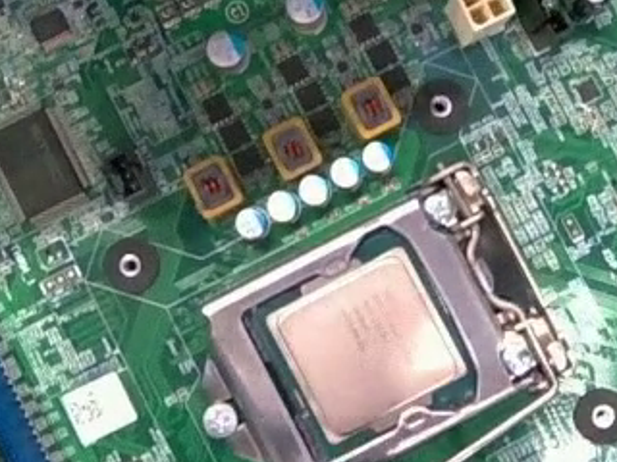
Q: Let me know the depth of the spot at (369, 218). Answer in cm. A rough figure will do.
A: Looks like 16 cm.
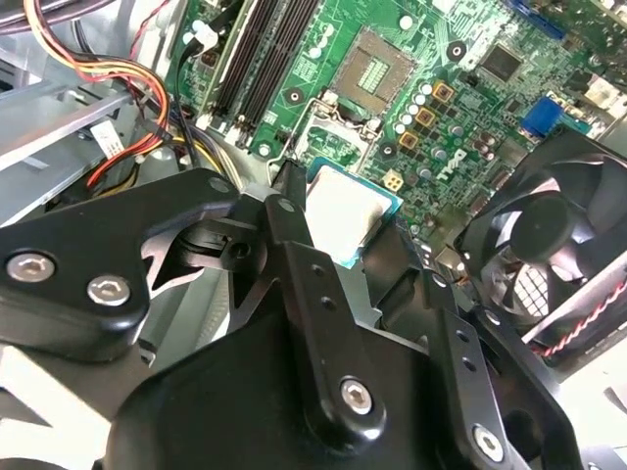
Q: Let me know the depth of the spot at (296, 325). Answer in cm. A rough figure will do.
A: Looks like 7 cm.
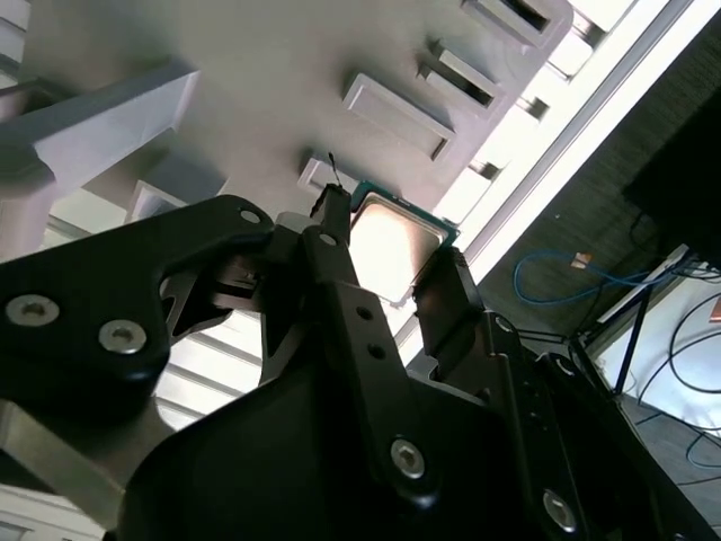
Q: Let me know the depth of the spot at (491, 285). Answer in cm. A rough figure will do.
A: Looks like 129 cm.
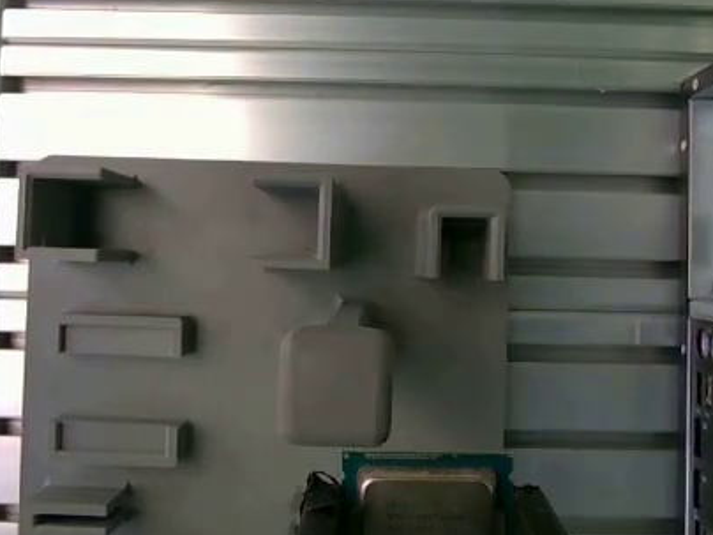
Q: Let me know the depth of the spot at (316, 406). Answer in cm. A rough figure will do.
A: Looks like 18 cm.
